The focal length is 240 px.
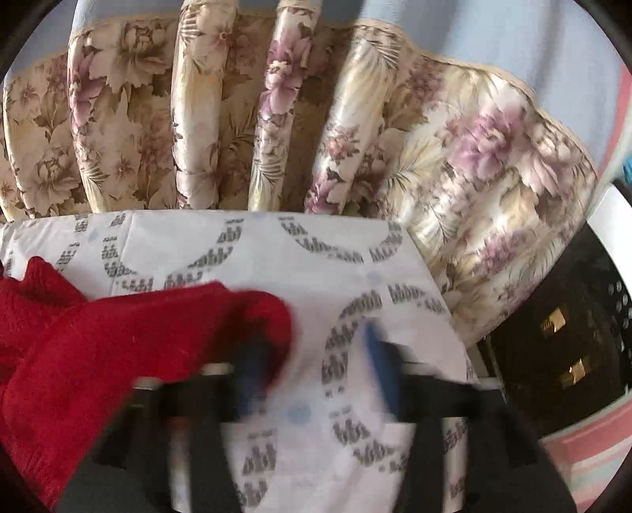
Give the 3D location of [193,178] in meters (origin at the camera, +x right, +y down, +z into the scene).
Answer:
(-0.176, -0.117, 0.305)

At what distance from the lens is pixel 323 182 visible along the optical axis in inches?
14.40

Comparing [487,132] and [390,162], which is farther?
[390,162]

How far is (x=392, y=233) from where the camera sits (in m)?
0.301

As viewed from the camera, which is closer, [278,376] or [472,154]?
[278,376]

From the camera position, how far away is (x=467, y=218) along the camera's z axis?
0.977 feet

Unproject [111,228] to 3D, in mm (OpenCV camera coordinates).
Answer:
(-236, -36, 204)

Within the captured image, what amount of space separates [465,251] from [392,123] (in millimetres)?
250

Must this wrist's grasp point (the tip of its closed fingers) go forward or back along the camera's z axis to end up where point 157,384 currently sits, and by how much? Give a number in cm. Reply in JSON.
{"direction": "back", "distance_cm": 6.3}

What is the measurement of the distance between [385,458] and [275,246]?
8.42 inches

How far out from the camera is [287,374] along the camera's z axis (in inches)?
6.31

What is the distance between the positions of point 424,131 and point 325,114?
0.517 ft

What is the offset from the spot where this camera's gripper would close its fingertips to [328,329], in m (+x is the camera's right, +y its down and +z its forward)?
(0.009, 0.020, 0.062)

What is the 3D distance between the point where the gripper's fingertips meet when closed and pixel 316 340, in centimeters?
6.0

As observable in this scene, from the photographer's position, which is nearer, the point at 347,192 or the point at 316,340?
the point at 316,340

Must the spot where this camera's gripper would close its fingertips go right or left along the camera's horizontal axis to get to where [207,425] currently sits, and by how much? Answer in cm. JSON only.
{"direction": "left", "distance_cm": 3.2}

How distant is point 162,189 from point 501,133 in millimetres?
593

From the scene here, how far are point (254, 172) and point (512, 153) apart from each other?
0.382 m

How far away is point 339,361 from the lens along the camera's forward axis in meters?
0.175

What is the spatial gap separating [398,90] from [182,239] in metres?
0.380

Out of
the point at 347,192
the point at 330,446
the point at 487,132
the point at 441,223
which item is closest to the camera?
the point at 330,446

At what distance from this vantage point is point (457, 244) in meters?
0.345

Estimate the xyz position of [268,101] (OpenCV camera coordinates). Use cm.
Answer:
(-5.9, -19.6, 25.1)

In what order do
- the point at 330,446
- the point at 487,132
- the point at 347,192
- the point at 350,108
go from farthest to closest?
the point at 347,192
the point at 350,108
the point at 487,132
the point at 330,446

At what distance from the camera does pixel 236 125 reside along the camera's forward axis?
0.353 metres

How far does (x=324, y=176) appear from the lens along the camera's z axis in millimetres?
358

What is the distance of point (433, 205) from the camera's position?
31.1 centimetres
